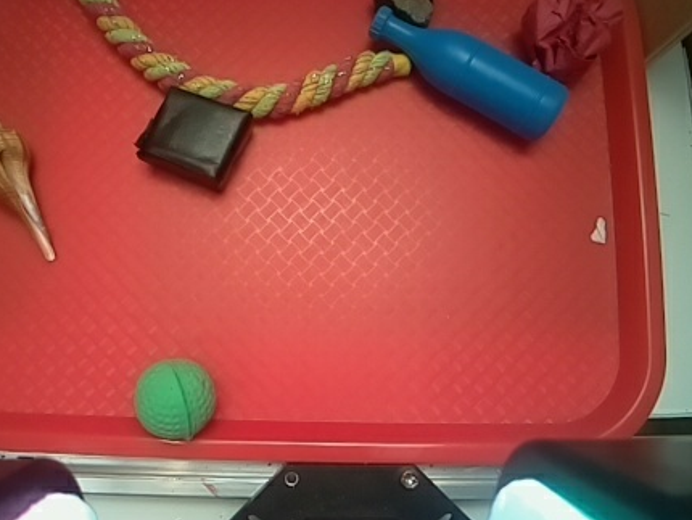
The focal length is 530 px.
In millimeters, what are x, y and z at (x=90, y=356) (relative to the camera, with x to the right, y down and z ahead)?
(-139, 52, 273)

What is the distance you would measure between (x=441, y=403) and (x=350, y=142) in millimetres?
154

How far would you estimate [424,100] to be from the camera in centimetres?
32.0

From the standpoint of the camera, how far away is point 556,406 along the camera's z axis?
0.980ft

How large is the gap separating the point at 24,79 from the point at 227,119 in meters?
0.13

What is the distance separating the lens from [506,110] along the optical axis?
0.30 m

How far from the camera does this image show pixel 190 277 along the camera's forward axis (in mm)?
287

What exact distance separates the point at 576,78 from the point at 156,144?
0.24 metres

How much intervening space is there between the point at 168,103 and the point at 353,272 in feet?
0.45

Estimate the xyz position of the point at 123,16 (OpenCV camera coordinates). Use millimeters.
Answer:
(-128, -143, 300)

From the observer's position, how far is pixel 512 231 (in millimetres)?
314

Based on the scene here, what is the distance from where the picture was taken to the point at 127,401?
0.27m

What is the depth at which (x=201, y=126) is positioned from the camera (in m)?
0.29

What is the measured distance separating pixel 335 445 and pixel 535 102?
8.27 inches

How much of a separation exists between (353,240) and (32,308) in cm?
18.3

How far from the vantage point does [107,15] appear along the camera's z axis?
0.985 ft

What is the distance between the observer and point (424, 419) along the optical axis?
288 mm

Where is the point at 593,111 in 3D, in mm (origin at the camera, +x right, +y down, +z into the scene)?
(146, -87, 331)
